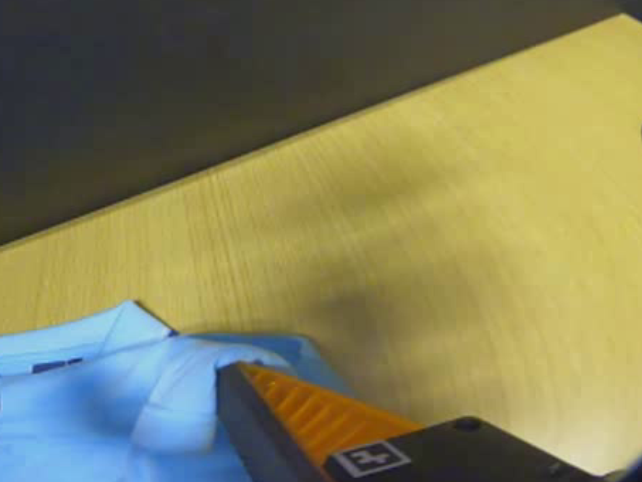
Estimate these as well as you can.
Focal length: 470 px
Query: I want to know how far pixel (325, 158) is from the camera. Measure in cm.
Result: The depth is 32.8 centimeters.
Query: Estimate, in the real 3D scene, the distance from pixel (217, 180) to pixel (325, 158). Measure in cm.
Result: Just about 8.8 centimeters.
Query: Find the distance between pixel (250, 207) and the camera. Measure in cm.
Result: Looks like 32.0 centimeters.
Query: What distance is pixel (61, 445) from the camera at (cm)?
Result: Its depth is about 21.9 centimeters.
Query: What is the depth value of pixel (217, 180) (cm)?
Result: The depth is 34.4 centimeters.
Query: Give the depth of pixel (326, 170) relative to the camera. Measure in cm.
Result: Looks like 32.1 centimeters.
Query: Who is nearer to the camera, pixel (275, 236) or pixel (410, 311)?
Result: Pixel (410, 311) is closest.
